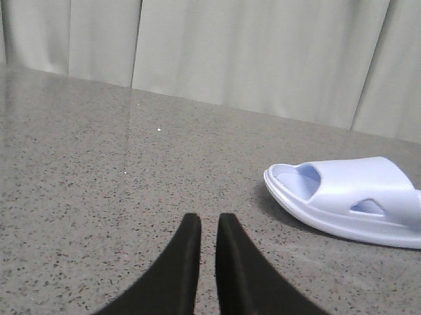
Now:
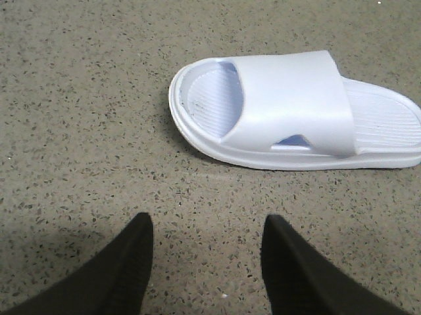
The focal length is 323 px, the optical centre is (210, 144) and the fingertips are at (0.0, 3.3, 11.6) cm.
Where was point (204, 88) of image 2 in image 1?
[288, 179]
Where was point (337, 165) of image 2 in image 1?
[415, 242]
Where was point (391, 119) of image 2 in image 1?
out of view
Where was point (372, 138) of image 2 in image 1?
out of view
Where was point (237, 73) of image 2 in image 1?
[312, 167]
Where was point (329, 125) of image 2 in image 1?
[395, 193]
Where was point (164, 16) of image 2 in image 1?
[251, 154]
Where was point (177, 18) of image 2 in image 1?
[260, 155]
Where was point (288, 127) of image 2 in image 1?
[360, 193]
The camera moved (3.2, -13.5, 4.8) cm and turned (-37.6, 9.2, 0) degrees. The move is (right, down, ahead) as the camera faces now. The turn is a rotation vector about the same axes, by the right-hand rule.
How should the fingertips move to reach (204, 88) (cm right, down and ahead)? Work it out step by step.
Same point in image 1: (288, 179)
Lens distortion: small
Without the rotation = (288, 179) rotated by (37.6, -9.2, 0) degrees = (241, -51)
Parallax in y = -51 - 88 = -139 px
Pixels from centre = -51 - 144 = -195 px
Depth = (focal length × move down - pixels from centre × move ahead) / parallax = (323 × (-13.5) - (-195) × 4.8) / (-139) = (-4360.5 - (-936)) / (-139) = -3424.5 / (-139) = 24.6 cm
Right of the camera = (x - centre x) × depth / focal length = (204 - 210) × 24.6 / 323 = -0.5 cm
Down from the camera = (y - centre y) × depth / focal length = (88 - 144) × 24.6 / 323 = -4.3 cm
Offset = (right, down, depth) - fingertips = (-0.5, -4.3, 24.6) - (0.0, 3.3, 11.6) = (-0.5, -7.6, 13.0) cm
Between the fingers? no
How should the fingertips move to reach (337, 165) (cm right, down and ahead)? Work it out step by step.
Same point in image 1: (415, 242)
Lens distortion: small
Without the rotation = (415, 242) rotated by (37.6, -9.2, 0) degrees = (351, 22)
Parallax in y = 22 - 165 = -143 px
Pixels from centre = 22 - 144 = -122 px
Depth = (focal length × move down - pixels from centre × move ahead) / parallax = (323 × (-13.5) - (-122) × 4.8) / (-143) = (-4360.5 - (-585.6)) / (-143) = -3774.9 / (-143) = 26.4 cm
Right of the camera = (x - centre x) × depth / focal length = (337 - 210) × 26.4 / 323 = 10.4 cm
Down from the camera = (y - centre y) × depth / focal length = (165 - 144) × 26.4 / 323 = 1.7 cm
Offset = (right, down, depth) - fingertips = (10.4, 1.7, 26.4) - (0.0, 3.3, 11.6) = (10.4, -1.6, 14.8) cm
Between the fingers? no
